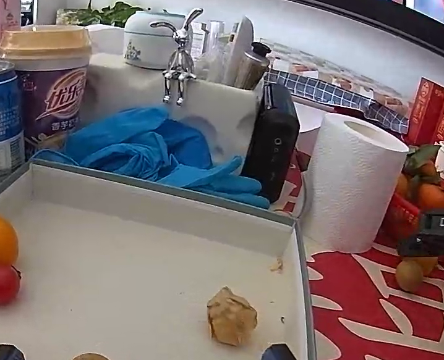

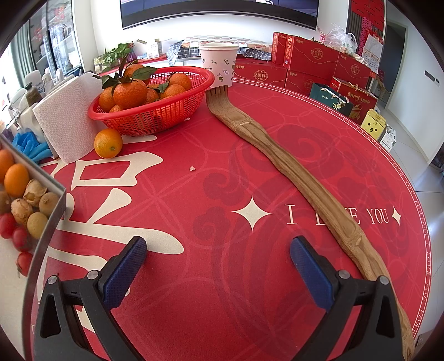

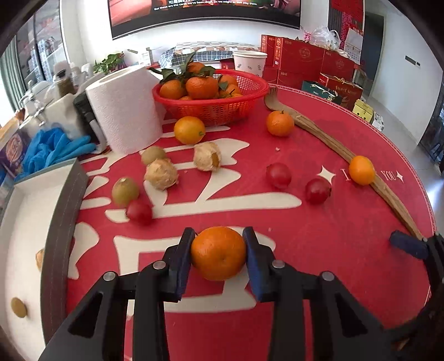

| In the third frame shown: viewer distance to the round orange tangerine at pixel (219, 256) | 91 mm. |
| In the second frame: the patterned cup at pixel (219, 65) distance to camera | 233 mm. |
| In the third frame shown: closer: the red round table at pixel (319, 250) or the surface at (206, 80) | The red round table at pixel (319, 250). |
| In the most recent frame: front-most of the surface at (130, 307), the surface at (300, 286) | The surface at (300, 286). |
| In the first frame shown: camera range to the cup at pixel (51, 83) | 268 mm. |
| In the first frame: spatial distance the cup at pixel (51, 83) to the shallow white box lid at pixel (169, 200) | 129 mm. |
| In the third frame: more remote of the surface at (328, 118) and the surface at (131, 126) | The surface at (328, 118). |
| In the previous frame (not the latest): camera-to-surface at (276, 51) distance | 943 mm. |
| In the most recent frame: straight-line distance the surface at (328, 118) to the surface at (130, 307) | 388 mm. |
